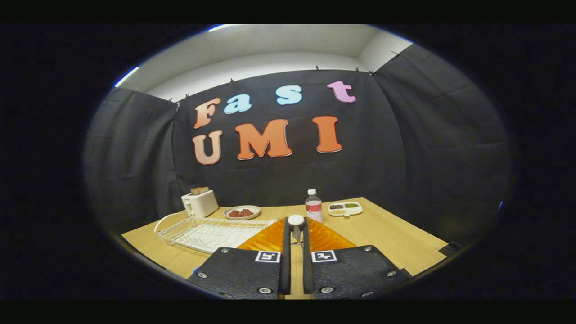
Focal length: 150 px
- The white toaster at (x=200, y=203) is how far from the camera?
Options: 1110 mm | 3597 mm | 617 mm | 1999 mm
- 617 mm
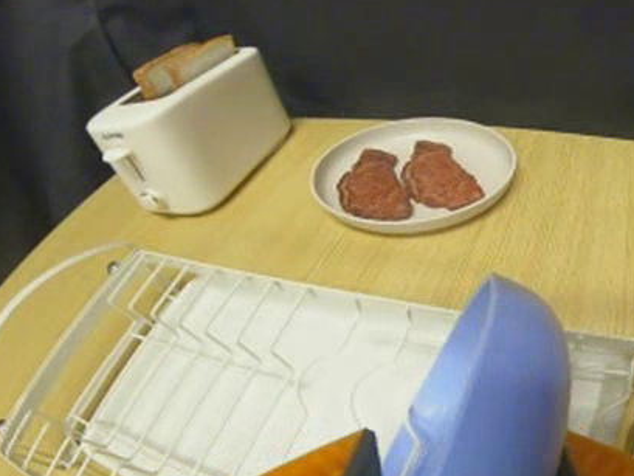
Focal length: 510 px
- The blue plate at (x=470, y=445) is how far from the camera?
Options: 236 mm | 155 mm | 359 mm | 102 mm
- 102 mm
